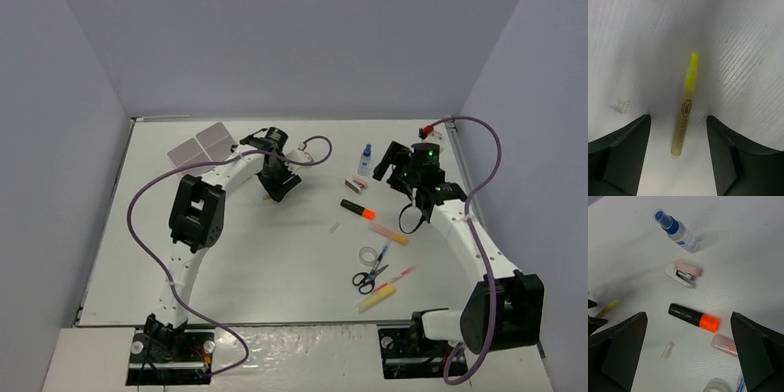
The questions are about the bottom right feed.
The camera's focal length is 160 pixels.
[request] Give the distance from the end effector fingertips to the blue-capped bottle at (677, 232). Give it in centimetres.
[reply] approx. 15.3 centimetres
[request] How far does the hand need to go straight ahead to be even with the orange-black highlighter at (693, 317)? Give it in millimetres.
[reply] approx. 85 millimetres
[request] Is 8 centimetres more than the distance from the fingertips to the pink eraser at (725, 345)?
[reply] no
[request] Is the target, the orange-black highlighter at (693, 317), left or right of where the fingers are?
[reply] right
